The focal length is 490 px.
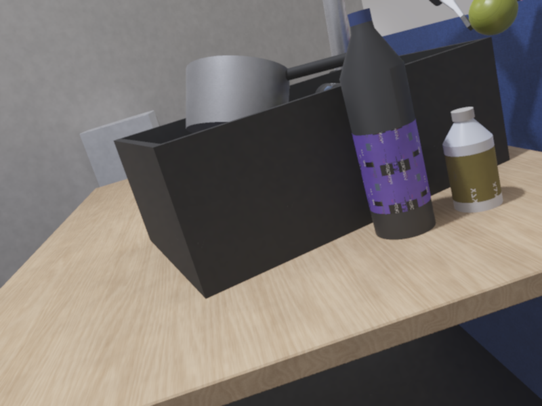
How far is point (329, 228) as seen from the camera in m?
0.752

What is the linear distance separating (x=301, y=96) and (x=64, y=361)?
2.459 feet

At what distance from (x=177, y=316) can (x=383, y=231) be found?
310mm

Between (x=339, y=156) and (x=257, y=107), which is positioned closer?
(x=339, y=156)

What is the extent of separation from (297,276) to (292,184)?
13.4cm

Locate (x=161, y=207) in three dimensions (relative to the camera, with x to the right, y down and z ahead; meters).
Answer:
(-0.164, 0.007, 0.742)

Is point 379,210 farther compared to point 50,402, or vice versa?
point 379,210

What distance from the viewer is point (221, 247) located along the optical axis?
0.683 m

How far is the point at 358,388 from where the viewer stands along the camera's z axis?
5.988 ft

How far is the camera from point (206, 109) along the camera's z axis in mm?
867

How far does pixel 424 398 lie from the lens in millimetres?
1684

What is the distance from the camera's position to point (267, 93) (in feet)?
2.865

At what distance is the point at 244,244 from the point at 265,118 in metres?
0.180

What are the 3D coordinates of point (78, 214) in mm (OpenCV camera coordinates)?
(-604, 37, 1546)

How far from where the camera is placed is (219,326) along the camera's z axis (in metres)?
0.598

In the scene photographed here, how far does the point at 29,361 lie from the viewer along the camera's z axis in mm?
650

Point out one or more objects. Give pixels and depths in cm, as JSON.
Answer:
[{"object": "bottle", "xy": [471, 164], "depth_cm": 69.0}, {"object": "pot", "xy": [240, 86], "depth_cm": 85.5}]

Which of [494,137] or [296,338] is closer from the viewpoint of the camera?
[296,338]
